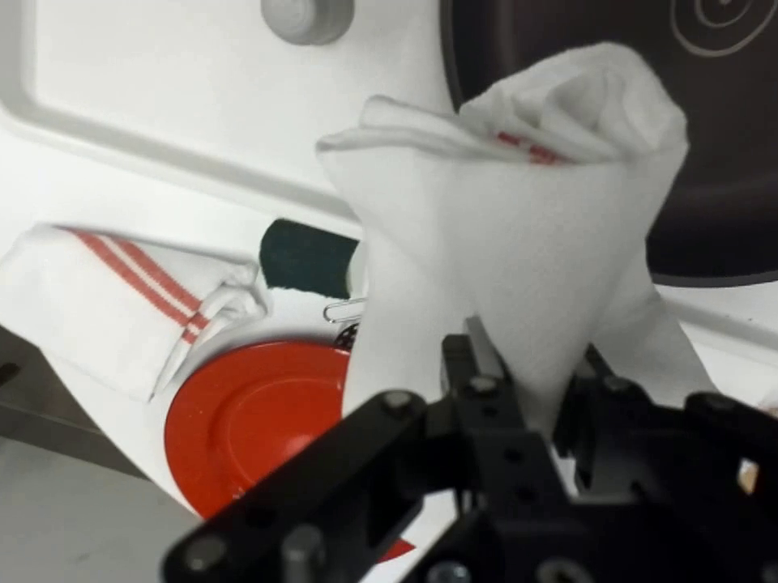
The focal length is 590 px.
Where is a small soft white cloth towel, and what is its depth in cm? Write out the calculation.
Location: (118, 302)
Edge pixels: (105, 384), (132, 241)
Size in the image = √((132 − 105)² + (384 − 241)²) = 146 px
True size ≈ 10.9 cm
Distance = focal length × true size / size in the image = 590 × 10.9 / 146 = 44.0 cm
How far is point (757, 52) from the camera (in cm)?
34.1
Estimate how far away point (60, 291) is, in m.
0.428
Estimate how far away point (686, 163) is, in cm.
37.3
